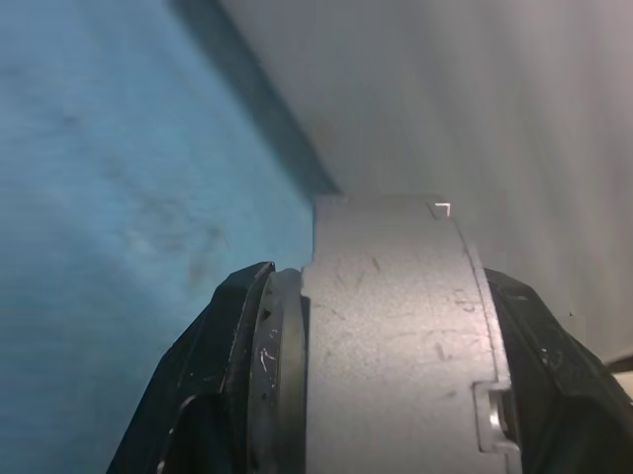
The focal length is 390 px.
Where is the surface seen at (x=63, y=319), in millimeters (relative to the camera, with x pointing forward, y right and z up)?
(133, -87, -28)

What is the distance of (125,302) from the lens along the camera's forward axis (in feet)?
0.525

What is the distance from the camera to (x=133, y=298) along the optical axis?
0.164 metres

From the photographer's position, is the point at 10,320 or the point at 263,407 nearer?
the point at 263,407

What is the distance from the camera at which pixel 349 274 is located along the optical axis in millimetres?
70

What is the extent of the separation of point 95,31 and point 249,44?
0.219m

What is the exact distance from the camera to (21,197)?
140mm

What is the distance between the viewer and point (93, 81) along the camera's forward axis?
21.1 centimetres

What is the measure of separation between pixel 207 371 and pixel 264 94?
44.2cm

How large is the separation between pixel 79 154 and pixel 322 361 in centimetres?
16.9

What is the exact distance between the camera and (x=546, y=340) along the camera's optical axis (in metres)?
0.069

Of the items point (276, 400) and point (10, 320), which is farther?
point (10, 320)

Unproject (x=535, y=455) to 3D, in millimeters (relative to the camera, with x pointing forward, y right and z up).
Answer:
(66, 38, -37)

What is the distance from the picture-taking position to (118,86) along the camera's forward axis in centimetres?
23.0

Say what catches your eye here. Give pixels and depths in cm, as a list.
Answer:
- lid [396,336]: 6.4 cm

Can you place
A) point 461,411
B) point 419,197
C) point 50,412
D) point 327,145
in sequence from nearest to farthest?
point 461,411
point 419,197
point 50,412
point 327,145

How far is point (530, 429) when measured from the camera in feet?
0.219

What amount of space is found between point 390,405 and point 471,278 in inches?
1.07
